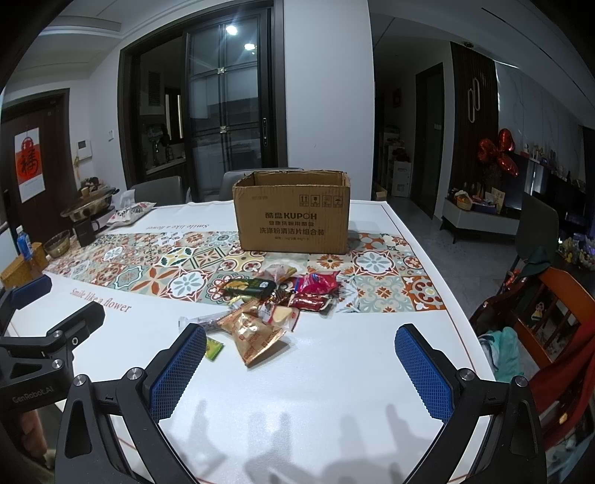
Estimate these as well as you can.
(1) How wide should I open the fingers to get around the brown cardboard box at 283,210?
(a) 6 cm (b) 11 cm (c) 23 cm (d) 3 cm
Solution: (c) 23 cm
